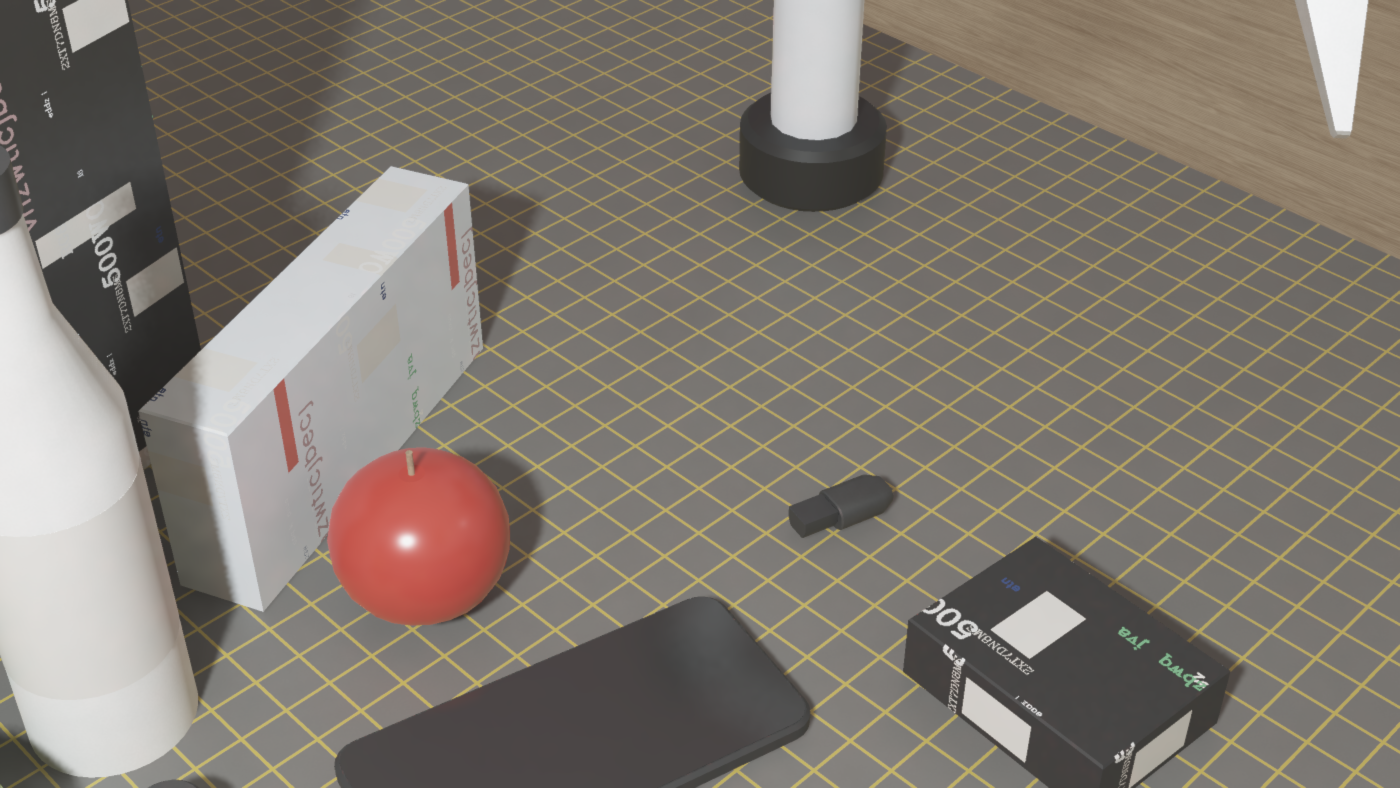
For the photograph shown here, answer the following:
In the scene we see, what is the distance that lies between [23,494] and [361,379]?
19.1cm

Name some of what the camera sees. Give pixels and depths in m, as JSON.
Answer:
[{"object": "plug", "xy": [841, 505], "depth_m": 0.741}, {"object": "phone", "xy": [600, 715], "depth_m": 0.660}]

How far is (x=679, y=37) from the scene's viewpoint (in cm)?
108.0

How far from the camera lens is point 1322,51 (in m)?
0.583

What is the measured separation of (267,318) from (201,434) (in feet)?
0.220

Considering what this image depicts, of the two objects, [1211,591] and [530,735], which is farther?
[1211,591]

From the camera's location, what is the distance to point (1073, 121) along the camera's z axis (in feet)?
3.296

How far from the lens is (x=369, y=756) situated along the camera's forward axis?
64.5 centimetres

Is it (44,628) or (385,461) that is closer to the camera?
(44,628)

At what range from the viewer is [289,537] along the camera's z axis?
716 millimetres

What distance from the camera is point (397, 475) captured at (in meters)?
0.679

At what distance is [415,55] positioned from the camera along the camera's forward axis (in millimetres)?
1062

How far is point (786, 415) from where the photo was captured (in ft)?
2.644

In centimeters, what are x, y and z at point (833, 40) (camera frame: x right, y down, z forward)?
(6.4, -17.0, 88.8)

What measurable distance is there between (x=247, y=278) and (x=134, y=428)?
5.66 inches

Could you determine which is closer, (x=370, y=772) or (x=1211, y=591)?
(x=370, y=772)

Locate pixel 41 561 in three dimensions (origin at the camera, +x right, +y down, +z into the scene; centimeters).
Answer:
(-20.8, 5.3, 58.3)

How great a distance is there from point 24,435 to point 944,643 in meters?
0.318
